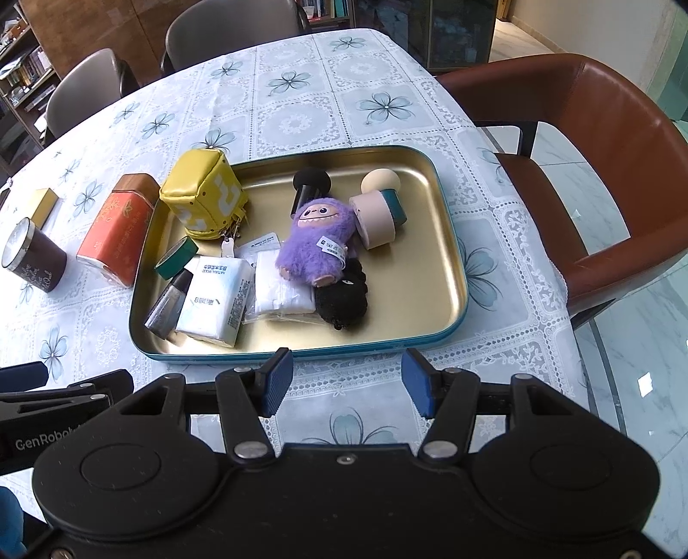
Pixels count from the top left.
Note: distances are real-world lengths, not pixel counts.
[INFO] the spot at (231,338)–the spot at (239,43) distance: 1169 millimetres.
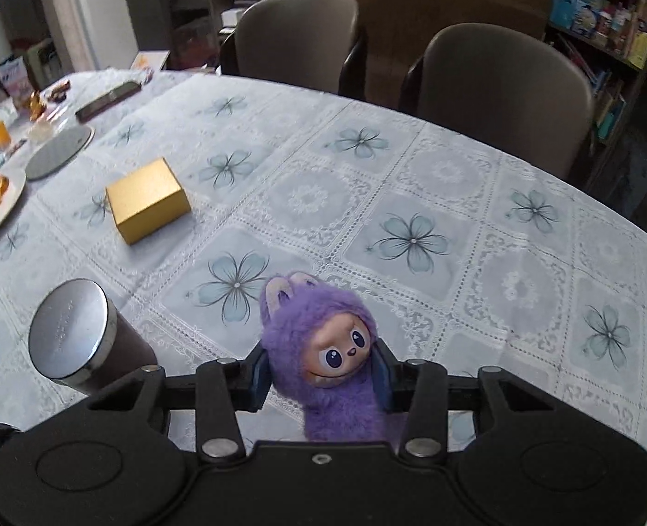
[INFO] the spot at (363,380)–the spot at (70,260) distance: 397 millimetres.
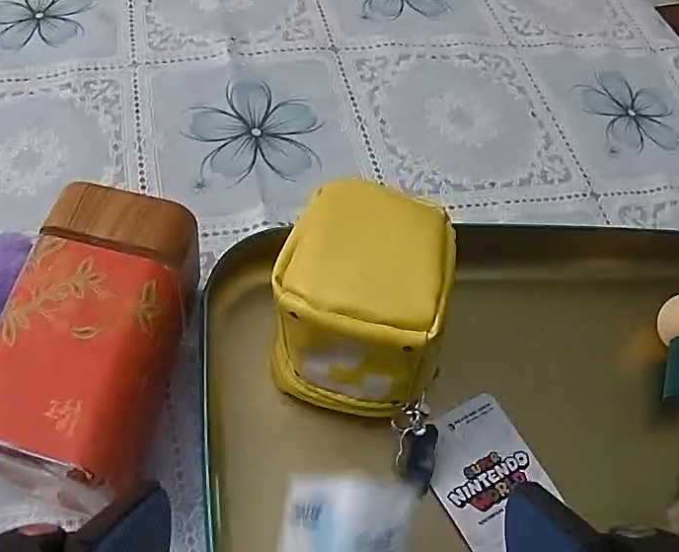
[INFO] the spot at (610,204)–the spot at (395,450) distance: 205 millimetres.
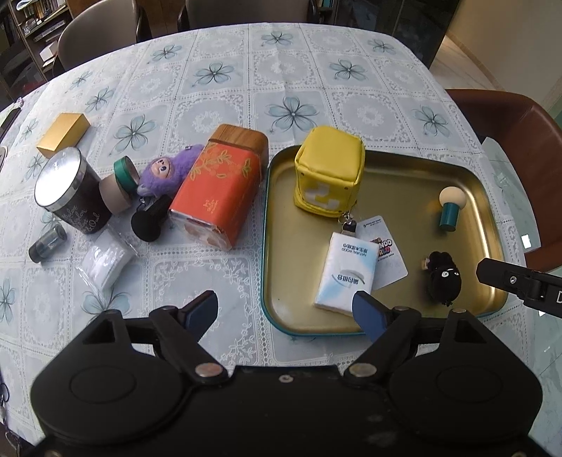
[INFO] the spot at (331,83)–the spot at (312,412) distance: 466 millimetres.
